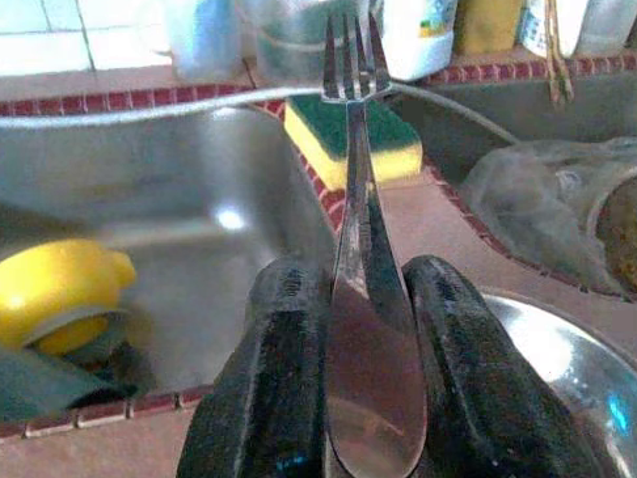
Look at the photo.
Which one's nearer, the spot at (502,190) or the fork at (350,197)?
fork at (350,197)

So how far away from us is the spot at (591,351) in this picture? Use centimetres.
20.7

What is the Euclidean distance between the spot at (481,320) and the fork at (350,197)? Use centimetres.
4.6

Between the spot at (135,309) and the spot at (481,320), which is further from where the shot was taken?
spot at (135,309)

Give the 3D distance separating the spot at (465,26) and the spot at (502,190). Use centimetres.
18.1

